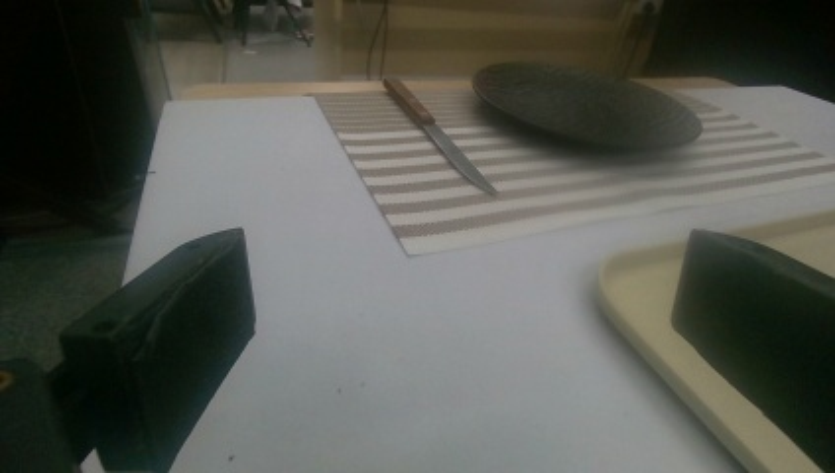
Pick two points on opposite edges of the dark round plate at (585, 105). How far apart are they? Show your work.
Actual size ≈ 20.0 cm
Edges: (474, 83), (699, 132)
Size in the image = √((699 - 474)² + (132 - 83)²) = 230 px
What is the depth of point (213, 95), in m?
0.42
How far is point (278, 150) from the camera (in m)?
0.30
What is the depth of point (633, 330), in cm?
18.9
